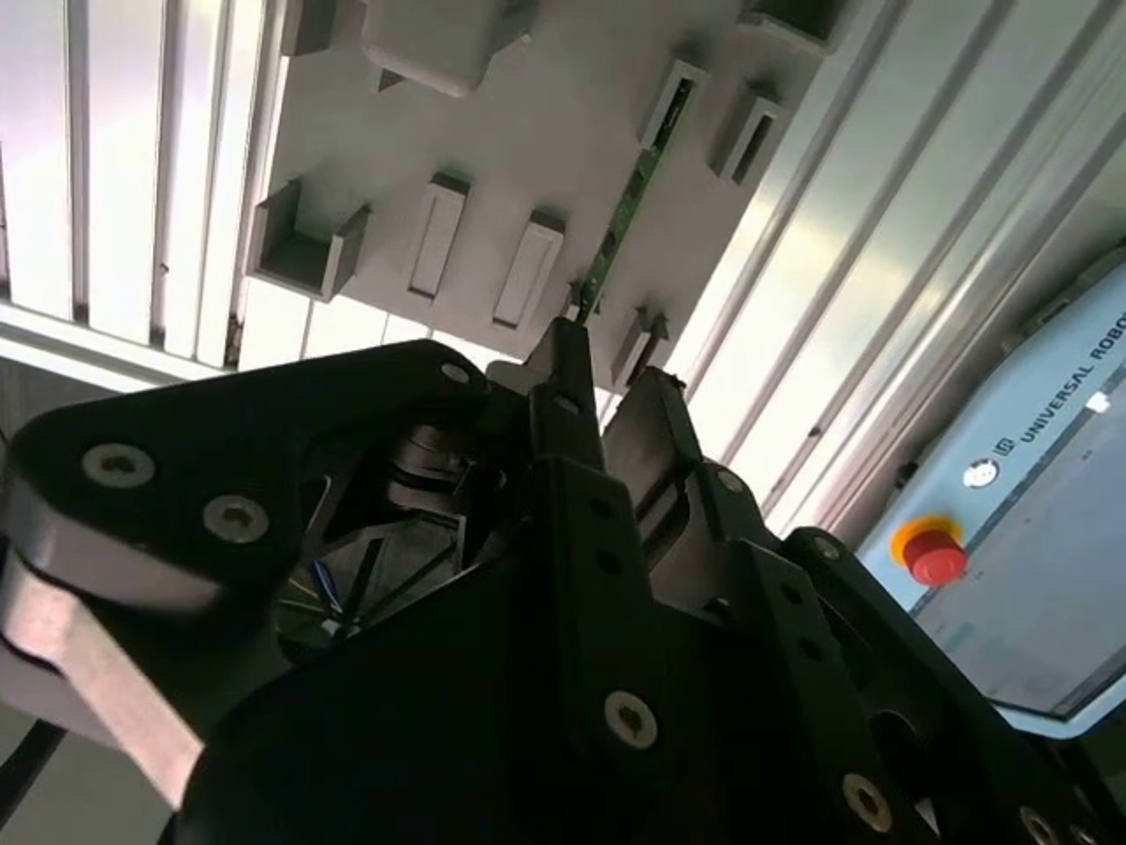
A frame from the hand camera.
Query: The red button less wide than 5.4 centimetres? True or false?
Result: true
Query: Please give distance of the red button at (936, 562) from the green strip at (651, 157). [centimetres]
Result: 25.0
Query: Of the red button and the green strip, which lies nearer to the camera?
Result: green strip
